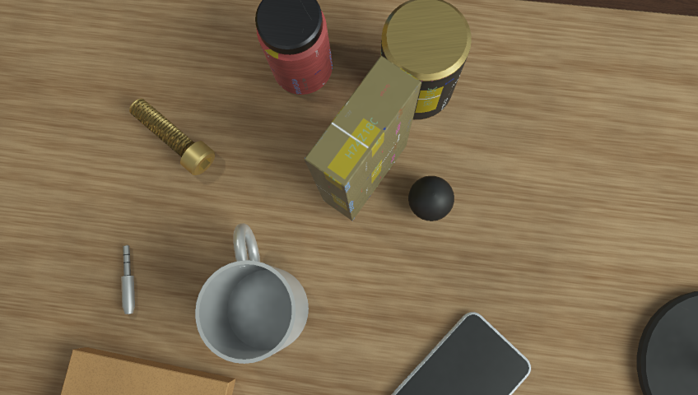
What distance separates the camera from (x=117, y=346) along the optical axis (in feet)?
1.742

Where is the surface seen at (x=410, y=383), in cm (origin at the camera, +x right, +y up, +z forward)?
(5.6, -16.9, 50.7)

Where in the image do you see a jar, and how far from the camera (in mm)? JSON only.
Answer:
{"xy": [295, 44], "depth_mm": 465}

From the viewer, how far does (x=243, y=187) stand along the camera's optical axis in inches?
21.82

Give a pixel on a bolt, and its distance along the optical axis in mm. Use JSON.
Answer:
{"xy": [174, 137], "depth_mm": 541}

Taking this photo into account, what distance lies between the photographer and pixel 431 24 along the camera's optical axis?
46.0 cm

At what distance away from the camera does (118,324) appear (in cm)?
53.5

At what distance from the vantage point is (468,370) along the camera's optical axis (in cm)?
50.8

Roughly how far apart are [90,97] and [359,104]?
0.334 m

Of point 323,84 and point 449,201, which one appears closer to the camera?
point 449,201

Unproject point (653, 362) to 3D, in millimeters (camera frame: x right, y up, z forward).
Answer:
(271, -147, 498)

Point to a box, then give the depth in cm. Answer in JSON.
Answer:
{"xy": [365, 137], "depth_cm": 38.4}

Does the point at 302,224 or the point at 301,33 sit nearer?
the point at 301,33

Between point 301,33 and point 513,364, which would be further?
point 513,364

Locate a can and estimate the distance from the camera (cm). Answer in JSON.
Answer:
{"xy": [428, 49], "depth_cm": 45.6}

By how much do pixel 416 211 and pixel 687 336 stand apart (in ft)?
0.874

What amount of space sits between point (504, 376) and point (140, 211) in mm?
380

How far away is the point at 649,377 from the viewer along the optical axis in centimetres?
49.6

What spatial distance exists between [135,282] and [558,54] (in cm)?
47.7

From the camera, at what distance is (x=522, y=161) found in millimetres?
549

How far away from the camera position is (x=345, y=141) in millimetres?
384
